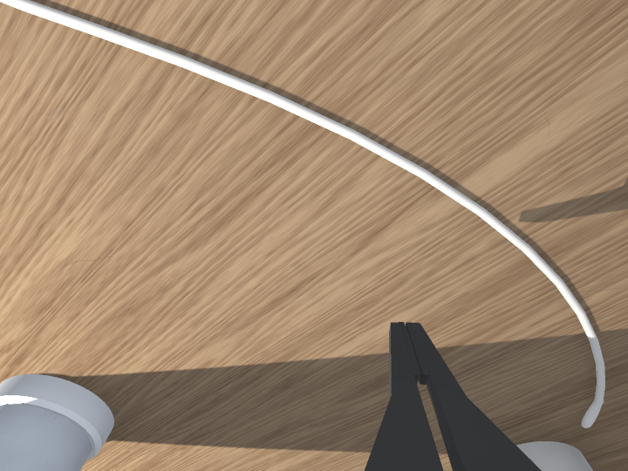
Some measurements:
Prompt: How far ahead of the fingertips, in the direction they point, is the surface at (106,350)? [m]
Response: Looks like 0.061 m.

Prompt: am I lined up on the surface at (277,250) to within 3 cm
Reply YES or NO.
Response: NO

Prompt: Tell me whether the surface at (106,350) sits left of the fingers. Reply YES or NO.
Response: YES

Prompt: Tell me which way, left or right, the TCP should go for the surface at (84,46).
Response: Easy: left.

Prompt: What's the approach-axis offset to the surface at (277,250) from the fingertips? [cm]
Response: 6.1 cm ahead.

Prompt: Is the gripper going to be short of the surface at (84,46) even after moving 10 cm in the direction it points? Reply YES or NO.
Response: NO

